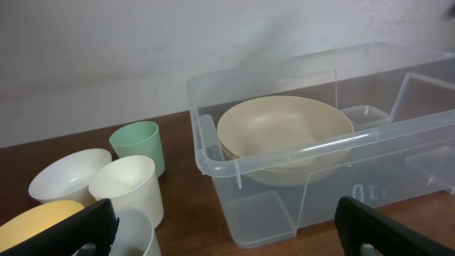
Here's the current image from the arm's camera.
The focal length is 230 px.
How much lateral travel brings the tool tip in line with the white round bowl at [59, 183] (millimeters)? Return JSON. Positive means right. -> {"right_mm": -292}
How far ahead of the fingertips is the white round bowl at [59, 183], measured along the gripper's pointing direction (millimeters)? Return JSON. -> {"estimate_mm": 240}
